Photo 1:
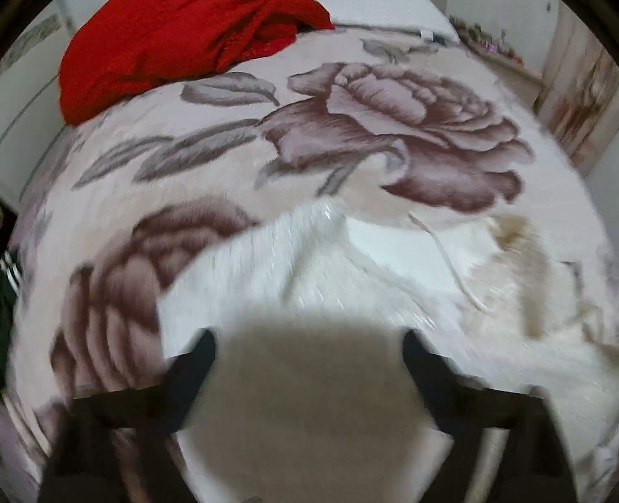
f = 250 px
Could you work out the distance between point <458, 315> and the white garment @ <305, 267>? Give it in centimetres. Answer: 14.0
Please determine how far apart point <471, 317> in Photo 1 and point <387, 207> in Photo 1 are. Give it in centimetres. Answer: 14.2
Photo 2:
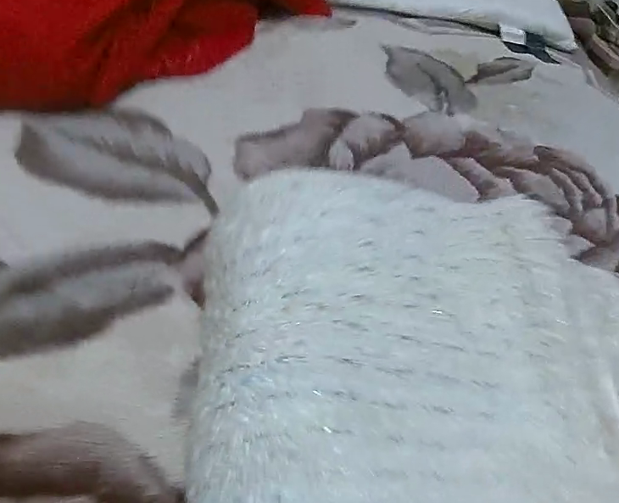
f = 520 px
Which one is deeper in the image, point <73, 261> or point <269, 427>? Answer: point <73, 261>
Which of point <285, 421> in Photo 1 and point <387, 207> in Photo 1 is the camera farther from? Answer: point <387, 207> in Photo 1
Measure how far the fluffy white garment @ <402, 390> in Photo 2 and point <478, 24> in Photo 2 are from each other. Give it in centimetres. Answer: 80.2
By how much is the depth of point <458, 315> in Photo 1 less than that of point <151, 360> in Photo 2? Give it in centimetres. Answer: 12.9
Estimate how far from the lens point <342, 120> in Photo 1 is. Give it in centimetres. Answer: 32.8
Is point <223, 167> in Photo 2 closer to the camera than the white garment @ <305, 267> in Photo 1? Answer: No
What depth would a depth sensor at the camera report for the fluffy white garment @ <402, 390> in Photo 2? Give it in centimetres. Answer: 21.4
